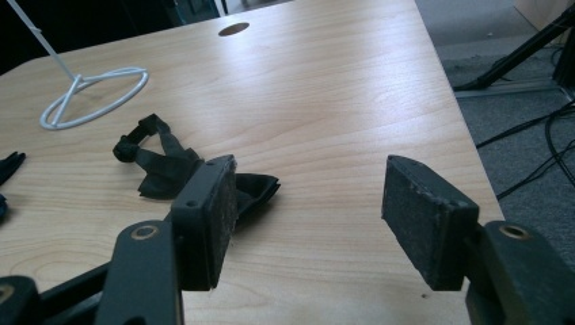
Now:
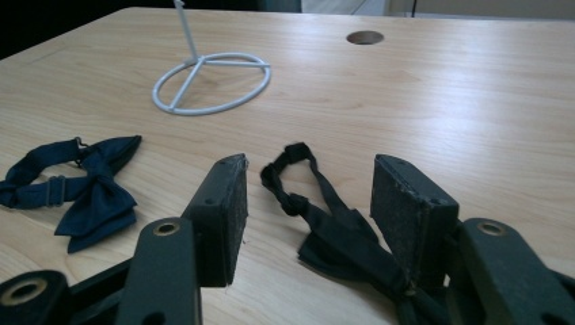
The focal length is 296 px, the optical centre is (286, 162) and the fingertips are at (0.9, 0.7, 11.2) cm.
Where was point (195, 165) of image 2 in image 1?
[73, 161]
